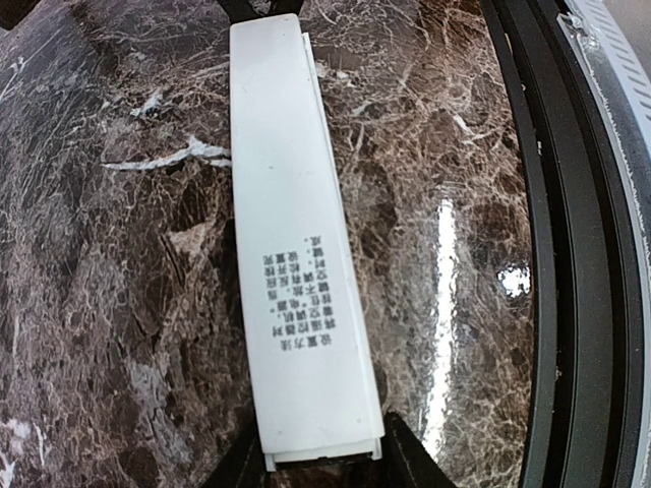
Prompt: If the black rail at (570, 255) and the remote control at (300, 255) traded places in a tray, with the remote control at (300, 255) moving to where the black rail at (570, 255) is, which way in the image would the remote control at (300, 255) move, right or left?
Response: right

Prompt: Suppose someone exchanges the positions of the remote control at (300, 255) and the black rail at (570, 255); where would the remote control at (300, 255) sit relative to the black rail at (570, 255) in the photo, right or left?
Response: right

